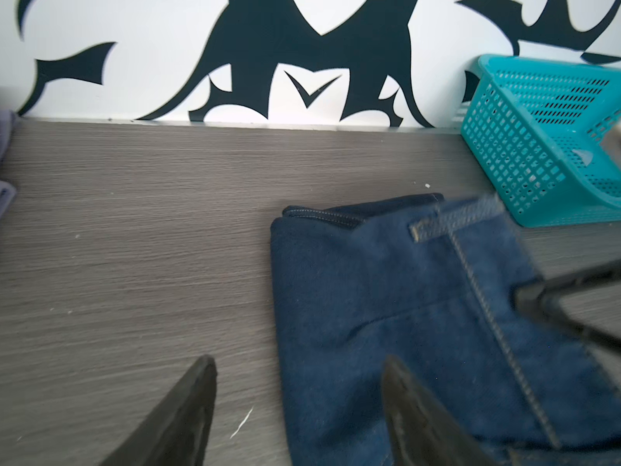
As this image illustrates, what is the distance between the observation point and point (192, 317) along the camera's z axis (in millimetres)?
241

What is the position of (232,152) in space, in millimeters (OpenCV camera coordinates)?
(-109, -106, 353)

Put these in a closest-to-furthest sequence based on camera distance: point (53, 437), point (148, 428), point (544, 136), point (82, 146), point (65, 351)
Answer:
1. point (148, 428)
2. point (53, 437)
3. point (65, 351)
4. point (82, 146)
5. point (544, 136)

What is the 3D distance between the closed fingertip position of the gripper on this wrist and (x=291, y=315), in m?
0.137

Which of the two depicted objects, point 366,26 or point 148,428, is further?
point 366,26

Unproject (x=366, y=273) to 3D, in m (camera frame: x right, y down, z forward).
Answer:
(0.051, 0.035, 0.246)

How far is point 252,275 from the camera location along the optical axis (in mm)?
274

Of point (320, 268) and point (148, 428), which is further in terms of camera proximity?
point (320, 268)

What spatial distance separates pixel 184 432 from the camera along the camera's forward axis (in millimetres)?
73

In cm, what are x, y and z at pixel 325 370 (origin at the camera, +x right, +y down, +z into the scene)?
(1.1, 10.3, 21.5)

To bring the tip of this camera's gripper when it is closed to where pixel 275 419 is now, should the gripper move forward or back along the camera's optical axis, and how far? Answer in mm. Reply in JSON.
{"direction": "forward", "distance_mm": 123}

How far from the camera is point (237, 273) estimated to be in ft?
0.890

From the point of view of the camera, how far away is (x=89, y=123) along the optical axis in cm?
32.1

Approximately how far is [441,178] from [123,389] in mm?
459

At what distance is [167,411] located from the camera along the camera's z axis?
0.218 ft

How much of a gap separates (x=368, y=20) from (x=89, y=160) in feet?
1.281

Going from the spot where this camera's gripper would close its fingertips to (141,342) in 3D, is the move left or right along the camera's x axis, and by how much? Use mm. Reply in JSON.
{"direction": "left", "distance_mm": 142}

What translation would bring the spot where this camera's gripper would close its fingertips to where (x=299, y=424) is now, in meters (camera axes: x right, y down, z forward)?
(-0.002, 0.087, 0.105)

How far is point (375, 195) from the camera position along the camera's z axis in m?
0.371

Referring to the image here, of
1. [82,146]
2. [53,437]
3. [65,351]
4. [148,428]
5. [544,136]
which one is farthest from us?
[544,136]

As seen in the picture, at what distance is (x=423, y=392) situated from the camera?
0.257 feet

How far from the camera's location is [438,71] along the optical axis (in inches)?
16.68

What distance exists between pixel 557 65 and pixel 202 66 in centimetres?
56.6

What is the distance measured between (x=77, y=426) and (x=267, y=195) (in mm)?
259

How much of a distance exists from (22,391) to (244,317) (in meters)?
0.173

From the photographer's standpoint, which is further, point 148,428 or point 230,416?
point 230,416

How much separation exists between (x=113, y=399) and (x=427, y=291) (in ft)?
0.881
